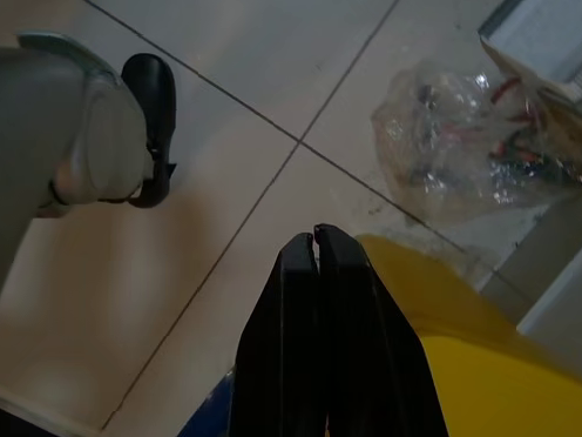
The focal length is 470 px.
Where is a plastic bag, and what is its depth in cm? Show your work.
Location: (467, 148)
Edges: (377, 155), (553, 117)
Apparent size = √((553 − 377)² + (155 − 117)²) = 180 px
Real size ≈ 22.5 cm
Distance from the camera = focal length × real size ÷ apparent size = 470 × 22.5 ÷ 180 = 58.8 cm
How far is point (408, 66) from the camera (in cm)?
62.2
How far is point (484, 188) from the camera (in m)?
0.59
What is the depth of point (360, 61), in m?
0.62
